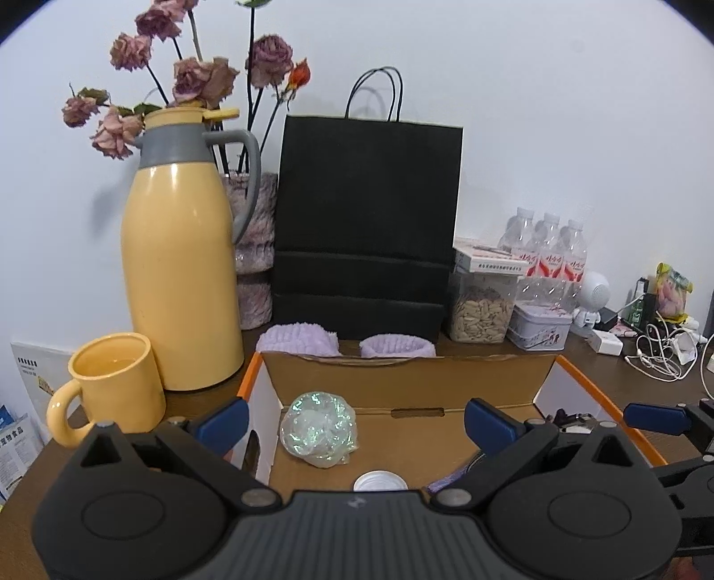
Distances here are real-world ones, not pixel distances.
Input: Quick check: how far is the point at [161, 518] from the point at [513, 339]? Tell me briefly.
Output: Best guess: 22 inches.
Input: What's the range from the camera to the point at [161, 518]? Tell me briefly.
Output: Around 2 inches.
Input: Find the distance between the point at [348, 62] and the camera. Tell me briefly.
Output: 17 inches or so.
